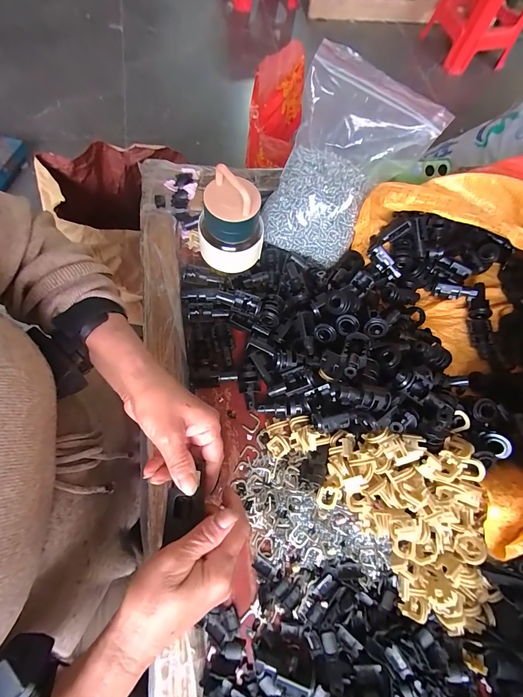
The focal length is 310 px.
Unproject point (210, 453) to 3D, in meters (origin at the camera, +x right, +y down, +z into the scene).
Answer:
(-0.045, 0.093, 0.273)

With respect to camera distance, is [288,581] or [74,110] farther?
[74,110]

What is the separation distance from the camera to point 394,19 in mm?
1899

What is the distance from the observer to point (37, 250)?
27.5 centimetres

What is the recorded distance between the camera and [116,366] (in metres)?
0.262

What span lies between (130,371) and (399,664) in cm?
36.2

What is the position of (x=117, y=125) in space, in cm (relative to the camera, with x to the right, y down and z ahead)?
(-68.2, -105.8, 147.2)

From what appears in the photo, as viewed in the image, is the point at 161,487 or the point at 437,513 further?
the point at 161,487

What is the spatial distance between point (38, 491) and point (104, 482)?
11.7 cm

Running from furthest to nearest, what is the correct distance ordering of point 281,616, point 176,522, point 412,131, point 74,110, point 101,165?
1. point 74,110
2. point 101,165
3. point 412,131
4. point 281,616
5. point 176,522

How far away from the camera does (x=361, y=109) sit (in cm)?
34.2

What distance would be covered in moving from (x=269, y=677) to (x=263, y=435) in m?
0.217

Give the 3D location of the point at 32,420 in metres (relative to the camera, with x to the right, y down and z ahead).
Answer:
(-0.152, 0.048, 0.206)

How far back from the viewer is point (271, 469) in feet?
1.134

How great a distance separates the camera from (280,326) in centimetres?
38.0

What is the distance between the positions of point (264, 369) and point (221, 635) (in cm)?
25.8

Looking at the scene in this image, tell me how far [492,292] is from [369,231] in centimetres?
21.2

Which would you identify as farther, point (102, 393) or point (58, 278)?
point (102, 393)

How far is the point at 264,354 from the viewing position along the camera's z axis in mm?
366

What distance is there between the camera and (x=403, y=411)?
319 millimetres

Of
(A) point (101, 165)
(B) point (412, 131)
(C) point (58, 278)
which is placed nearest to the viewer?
(C) point (58, 278)

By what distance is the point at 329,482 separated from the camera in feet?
1.066

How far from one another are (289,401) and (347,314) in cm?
12.0
